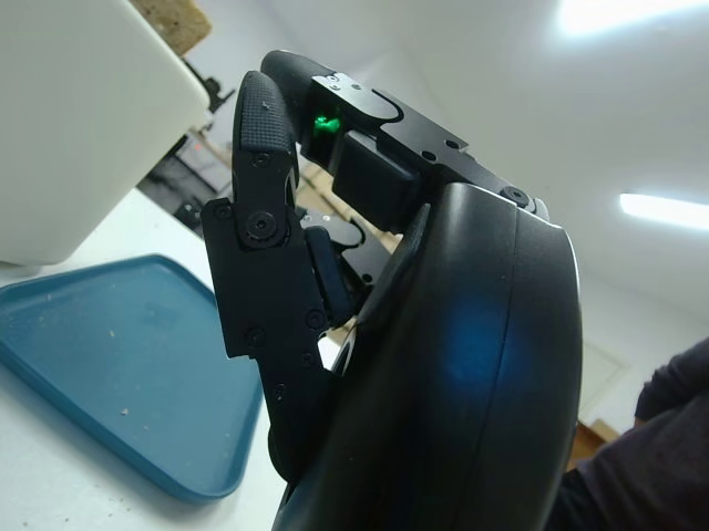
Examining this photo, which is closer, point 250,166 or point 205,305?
point 250,166

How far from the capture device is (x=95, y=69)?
16.0 cm

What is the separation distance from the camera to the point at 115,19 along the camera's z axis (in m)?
0.150

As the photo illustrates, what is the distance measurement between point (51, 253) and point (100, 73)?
0.125 m

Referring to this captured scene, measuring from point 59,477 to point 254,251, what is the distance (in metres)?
0.153

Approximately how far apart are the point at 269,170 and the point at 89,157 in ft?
0.578

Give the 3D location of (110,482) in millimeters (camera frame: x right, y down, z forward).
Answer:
(-111, 104, 154)

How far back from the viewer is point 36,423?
0.487 feet

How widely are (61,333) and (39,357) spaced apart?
1.03 inches

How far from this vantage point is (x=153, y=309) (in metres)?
0.292

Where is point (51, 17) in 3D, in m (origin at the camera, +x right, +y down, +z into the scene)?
(-0.124, -0.103, 0.134)

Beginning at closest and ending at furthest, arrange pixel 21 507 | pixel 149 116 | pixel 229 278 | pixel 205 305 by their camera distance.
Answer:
pixel 229 278, pixel 21 507, pixel 149 116, pixel 205 305

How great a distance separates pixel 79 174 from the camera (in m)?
0.193

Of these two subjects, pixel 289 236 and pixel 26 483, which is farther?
pixel 26 483

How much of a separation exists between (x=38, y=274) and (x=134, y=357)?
0.272ft

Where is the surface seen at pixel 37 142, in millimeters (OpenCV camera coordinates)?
(-156, -61, 166)

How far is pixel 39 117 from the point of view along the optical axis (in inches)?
6.26

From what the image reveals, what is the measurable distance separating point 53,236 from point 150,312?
0.323 feet

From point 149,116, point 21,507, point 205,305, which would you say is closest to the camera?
point 21,507

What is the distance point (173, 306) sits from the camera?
319 millimetres

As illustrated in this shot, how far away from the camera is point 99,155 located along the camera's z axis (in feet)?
0.636

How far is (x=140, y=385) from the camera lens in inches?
8.43
